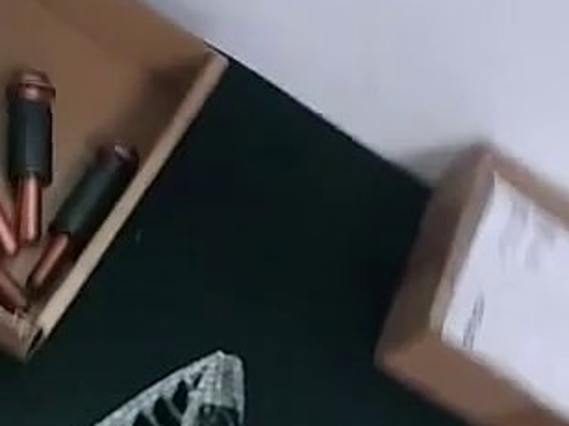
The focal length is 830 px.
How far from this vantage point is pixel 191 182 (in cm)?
39.8

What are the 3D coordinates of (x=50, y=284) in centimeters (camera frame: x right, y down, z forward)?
(-9.4, 2.9, 34.1)

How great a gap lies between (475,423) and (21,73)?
26.8 centimetres

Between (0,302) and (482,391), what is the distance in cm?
21.2

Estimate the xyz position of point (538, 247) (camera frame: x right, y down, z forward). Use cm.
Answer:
(12.4, 1.7, 40.3)

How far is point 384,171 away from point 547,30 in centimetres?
12.2

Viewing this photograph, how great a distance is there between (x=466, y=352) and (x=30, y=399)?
0.595 feet

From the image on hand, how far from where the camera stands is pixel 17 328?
0.29 m

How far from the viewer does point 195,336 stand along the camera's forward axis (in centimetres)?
36.5

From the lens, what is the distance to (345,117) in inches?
17.20

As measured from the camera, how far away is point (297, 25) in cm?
40.1

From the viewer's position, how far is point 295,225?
41.0 centimetres

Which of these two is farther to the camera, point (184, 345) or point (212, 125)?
point (212, 125)

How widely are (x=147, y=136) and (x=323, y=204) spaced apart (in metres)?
0.09

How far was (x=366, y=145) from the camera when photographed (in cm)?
44.8

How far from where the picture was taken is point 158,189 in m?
0.39

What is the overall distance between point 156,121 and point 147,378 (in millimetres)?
122

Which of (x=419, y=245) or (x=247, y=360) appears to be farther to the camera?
(x=419, y=245)

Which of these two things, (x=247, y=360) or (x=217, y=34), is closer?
(x=247, y=360)

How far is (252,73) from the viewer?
440mm

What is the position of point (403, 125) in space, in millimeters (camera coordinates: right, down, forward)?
(60, -45, 426)
